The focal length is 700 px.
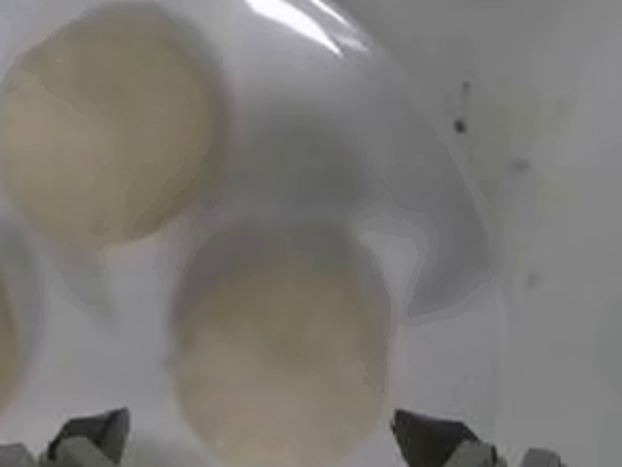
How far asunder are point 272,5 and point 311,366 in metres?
0.136

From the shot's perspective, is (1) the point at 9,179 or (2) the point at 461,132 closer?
(1) the point at 9,179

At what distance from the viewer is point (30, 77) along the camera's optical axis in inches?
9.73

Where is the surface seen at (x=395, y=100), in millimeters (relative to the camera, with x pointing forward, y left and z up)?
(276, -32, 51)

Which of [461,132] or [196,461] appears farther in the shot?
[461,132]

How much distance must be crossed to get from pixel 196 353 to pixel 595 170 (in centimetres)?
18.4

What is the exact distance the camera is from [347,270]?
10.79 inches

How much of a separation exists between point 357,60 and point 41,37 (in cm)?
11.9

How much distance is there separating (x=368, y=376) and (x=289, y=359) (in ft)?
0.106

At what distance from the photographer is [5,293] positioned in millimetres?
247

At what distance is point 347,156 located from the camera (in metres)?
0.276

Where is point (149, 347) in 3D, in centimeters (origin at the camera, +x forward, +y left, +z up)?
(25.9, 6.2, -4.3)

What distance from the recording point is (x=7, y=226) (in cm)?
24.9

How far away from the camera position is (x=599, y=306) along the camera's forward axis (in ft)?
1.003

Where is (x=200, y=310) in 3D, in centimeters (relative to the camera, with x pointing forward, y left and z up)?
(26.2, 4.3, -3.0)

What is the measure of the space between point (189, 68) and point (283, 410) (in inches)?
5.26

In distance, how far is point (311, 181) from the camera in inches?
10.82

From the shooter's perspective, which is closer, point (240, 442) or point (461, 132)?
point (240, 442)

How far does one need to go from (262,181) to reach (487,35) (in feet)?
0.374

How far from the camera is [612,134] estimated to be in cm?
31.2

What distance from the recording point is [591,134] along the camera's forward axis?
309 mm
